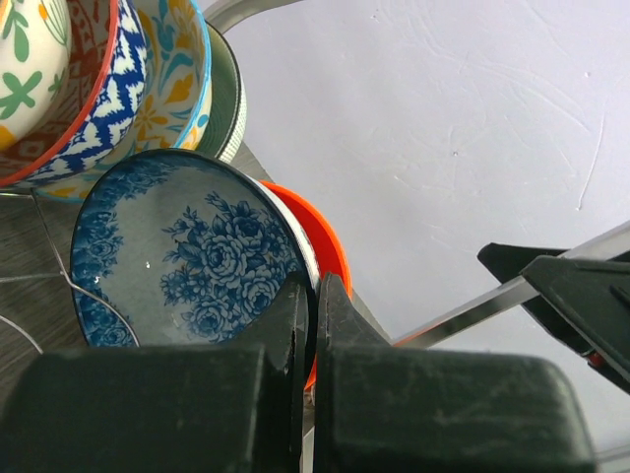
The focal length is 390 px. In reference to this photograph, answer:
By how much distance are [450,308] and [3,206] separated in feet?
1.833

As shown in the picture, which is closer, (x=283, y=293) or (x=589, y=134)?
(x=283, y=293)

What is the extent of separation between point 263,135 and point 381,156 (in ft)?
0.565

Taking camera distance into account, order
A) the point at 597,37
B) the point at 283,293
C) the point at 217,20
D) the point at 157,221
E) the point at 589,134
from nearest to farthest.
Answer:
the point at 283,293
the point at 157,221
the point at 217,20
the point at 597,37
the point at 589,134

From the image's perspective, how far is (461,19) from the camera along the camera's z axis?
0.458 m

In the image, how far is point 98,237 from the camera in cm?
18.7

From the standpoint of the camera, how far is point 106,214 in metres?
0.180

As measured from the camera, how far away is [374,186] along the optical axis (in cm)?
55.3

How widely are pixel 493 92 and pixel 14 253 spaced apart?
0.511 metres

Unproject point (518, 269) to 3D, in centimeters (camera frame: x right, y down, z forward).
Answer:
(14.0, 2.2, 26.4)

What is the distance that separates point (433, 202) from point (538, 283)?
1.242ft

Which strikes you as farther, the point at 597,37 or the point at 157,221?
the point at 597,37

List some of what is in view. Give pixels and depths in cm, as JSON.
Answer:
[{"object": "blue rose bowl", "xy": [182, 260], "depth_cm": 18.1}]

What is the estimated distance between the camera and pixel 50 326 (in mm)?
196

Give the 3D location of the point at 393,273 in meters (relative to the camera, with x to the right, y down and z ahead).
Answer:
(0.120, 0.055, 0.594)

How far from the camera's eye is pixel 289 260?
0.503ft

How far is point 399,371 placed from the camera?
0.124ft

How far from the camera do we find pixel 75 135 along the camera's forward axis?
0.517 ft
